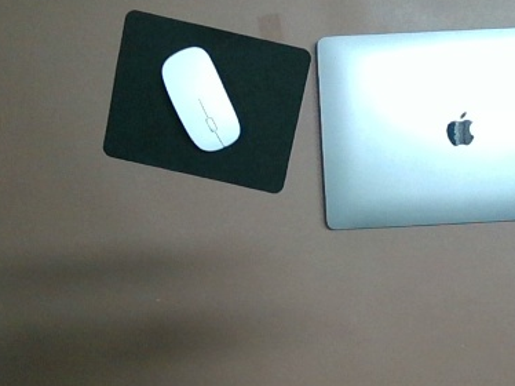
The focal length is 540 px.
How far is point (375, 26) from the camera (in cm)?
57.9
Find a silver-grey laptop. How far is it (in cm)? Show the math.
Location: (450, 127)
Edges: (455, 32), (464, 222)
Size in pixels = sqrt((464 - 455)^2 + (222 - 32)^2) = 190 px
Physical size: about 20.8 cm
Depth = focal length * physical size / size in pixels = 540 * 20.8 / 190 = 59.1 cm
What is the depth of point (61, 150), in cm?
59.6
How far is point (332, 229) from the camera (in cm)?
60.6
